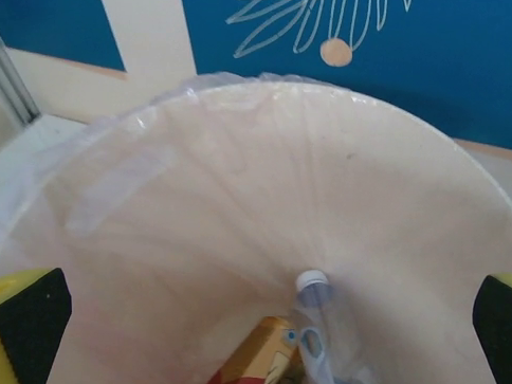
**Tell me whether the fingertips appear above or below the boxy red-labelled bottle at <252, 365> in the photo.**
above

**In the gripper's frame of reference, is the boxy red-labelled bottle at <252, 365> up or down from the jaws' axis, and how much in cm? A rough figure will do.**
26 down

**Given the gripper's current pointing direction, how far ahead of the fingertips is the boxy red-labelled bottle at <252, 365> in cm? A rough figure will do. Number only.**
17

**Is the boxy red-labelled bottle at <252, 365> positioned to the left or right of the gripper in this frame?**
left

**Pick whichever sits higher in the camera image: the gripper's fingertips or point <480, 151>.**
point <480, 151>

